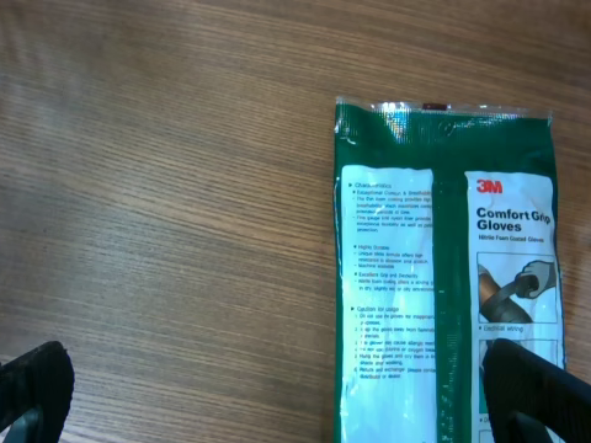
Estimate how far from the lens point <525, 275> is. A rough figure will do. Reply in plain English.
I'd say 231mm.
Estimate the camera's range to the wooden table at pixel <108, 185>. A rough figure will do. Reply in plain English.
Around 229mm.
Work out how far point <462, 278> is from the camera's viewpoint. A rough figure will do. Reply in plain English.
I'd say 226mm.
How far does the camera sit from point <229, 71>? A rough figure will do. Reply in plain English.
That's 244mm.
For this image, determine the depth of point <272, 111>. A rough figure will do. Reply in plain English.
I'd say 243mm.
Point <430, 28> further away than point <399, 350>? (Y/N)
Y
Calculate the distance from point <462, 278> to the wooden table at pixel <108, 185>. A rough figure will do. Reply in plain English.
Looks like 209mm.
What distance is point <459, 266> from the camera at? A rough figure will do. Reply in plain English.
228mm from the camera.
